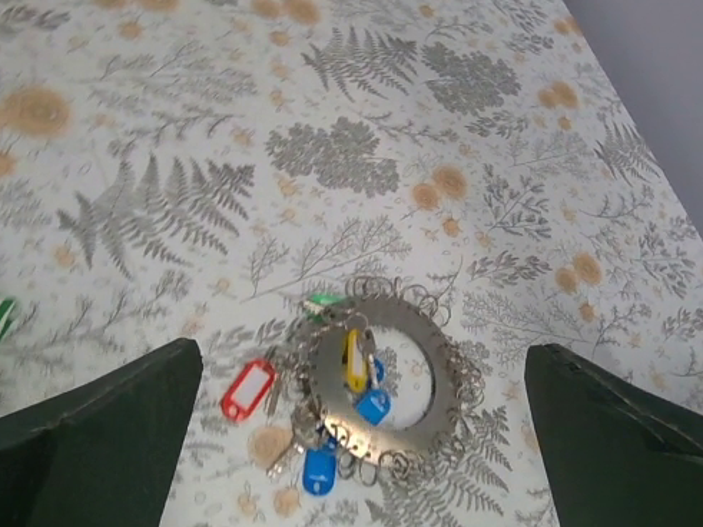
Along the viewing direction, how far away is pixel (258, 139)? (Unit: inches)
Its depth is about 19.4 in.
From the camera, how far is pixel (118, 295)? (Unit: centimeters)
Looks like 38.7 cm.
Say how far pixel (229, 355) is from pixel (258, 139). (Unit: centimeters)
19.8 cm
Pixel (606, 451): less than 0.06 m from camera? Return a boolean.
false
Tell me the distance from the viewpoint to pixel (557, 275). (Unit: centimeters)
About 57.4 cm.
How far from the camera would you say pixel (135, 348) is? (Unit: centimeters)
37.6 cm, roughly.
